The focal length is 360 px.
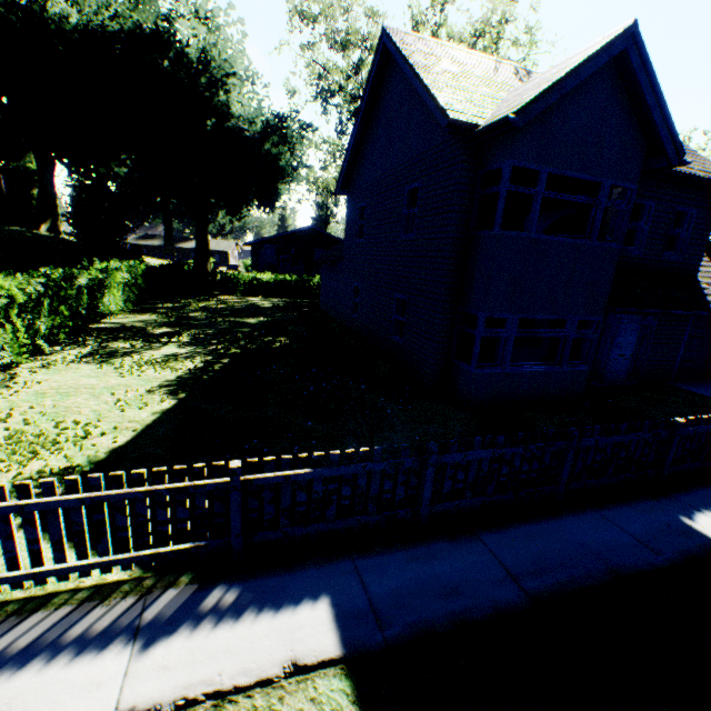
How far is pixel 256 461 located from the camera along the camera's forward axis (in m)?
4.09

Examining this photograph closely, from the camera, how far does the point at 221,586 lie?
384cm

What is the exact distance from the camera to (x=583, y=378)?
10695 mm

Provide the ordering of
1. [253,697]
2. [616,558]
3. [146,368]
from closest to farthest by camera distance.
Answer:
[253,697], [616,558], [146,368]

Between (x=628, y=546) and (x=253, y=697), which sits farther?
(x=628, y=546)

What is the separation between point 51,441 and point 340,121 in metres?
34.6

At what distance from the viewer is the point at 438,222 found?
32.7 ft

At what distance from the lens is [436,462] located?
4863mm

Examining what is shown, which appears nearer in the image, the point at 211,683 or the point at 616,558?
the point at 211,683

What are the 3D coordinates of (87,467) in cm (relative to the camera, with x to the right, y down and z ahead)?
(-439, 183, 582)

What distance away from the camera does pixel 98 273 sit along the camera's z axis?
15367mm

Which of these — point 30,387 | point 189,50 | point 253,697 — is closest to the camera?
point 253,697

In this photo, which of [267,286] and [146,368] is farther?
[267,286]

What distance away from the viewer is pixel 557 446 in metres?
5.53

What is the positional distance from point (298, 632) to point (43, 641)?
225 cm

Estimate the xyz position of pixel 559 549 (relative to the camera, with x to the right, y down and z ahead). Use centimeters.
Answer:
(271, 258, 473)

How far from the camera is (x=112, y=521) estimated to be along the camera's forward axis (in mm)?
4727

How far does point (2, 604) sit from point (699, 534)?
8.66 meters

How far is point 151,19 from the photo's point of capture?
1129 inches

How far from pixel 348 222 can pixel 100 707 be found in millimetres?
17940

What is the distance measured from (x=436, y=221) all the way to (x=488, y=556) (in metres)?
8.45

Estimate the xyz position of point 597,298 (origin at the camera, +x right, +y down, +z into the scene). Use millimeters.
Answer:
(6797, -1609, 10000)

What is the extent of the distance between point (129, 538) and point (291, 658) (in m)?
2.13
